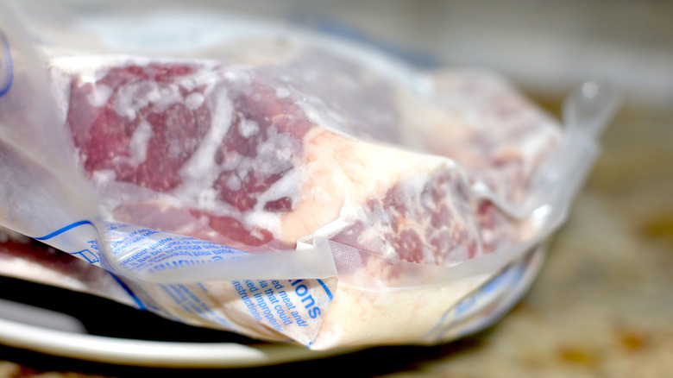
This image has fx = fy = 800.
Tell me the distance from the viewpoint to the frozen steak at (306, 179).
Answer: ~229 mm
